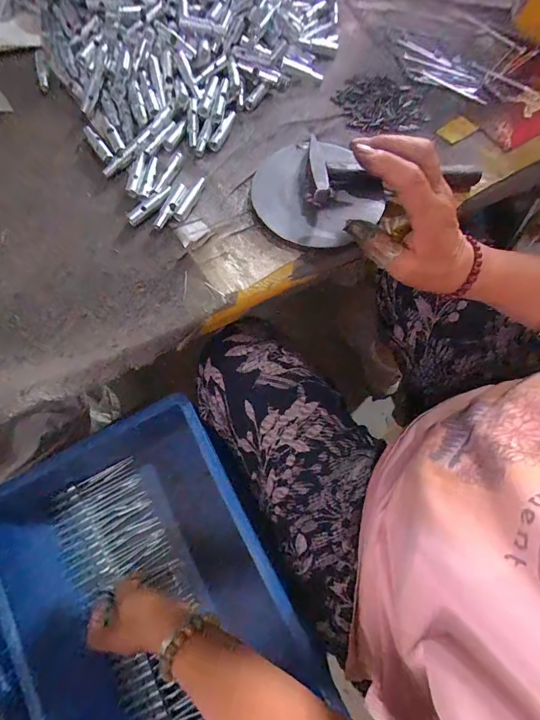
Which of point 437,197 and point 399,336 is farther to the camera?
point 399,336

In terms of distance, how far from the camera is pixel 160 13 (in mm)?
383

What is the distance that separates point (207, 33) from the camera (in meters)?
0.37

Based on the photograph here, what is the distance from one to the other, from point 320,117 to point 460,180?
166 mm

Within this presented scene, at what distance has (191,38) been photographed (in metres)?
0.37

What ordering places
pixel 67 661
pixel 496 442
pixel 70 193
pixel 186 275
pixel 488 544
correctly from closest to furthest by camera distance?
pixel 488 544
pixel 496 442
pixel 186 275
pixel 70 193
pixel 67 661

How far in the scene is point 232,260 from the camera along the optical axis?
0.32 m

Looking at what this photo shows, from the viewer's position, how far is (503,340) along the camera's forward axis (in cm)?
44.2

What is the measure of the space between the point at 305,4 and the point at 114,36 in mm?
225

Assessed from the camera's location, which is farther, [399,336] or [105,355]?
[399,336]

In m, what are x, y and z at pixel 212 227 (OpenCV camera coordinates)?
(-0.055, -0.126, 0.336)

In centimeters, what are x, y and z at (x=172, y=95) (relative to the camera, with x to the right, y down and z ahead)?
(-10.1, -27.5, 36.8)

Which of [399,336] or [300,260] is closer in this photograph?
[300,260]

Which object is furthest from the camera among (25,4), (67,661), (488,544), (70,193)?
(67,661)

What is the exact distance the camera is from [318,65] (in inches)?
16.17

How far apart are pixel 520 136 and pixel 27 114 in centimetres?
54.8

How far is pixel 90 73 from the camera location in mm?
379

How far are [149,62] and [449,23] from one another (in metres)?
0.42

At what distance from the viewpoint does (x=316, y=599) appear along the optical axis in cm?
38.9

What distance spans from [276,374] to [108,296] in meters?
0.18

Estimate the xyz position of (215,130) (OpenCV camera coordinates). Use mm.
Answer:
(-56, -236, 363)

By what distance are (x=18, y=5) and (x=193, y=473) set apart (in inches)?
24.56

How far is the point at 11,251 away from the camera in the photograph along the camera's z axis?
1.061 feet
